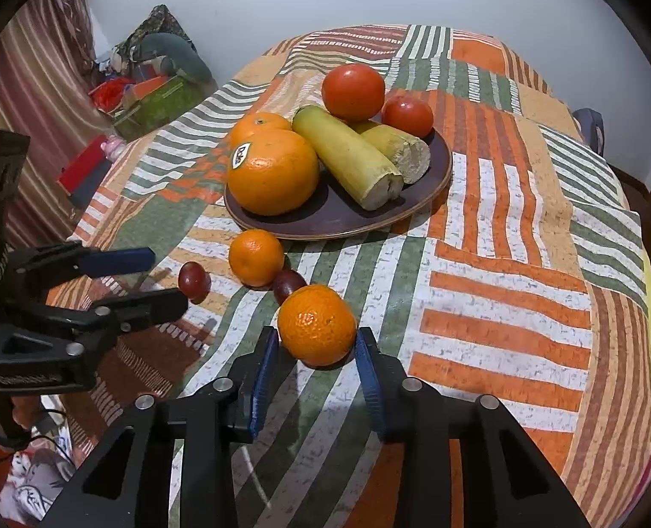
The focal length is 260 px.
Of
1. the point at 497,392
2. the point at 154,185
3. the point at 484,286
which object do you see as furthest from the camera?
the point at 154,185

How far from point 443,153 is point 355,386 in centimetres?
17.5

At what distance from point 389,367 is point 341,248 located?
0.285 feet

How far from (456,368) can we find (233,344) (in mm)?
118

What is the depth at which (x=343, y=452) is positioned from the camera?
87 mm

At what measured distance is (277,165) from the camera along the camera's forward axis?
0.155m

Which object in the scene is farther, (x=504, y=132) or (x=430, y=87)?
(x=430, y=87)

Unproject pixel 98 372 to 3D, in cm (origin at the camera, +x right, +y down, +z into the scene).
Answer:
(-16.5, 7.8, 12.6)

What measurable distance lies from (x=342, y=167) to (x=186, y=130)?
1.057 ft

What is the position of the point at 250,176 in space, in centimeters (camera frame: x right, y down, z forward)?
(-4.7, -5.6, 15.6)

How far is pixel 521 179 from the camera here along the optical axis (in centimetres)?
16.4

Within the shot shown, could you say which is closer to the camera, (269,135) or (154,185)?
(269,135)

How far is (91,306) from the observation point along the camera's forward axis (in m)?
0.081

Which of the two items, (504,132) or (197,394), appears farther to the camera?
(504,132)

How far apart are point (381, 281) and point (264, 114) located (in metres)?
0.184

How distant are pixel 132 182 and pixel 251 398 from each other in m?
0.387

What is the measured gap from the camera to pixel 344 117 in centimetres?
17.9

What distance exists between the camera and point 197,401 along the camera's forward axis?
2.53 inches

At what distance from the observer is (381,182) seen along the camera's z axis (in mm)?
146

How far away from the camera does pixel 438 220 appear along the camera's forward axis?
0.529 feet

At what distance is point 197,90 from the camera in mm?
1229

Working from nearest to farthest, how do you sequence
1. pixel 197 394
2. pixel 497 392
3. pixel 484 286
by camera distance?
1. pixel 197 394
2. pixel 497 392
3. pixel 484 286

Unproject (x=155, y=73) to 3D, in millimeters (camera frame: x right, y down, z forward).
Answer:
(-943, -1103, 959)
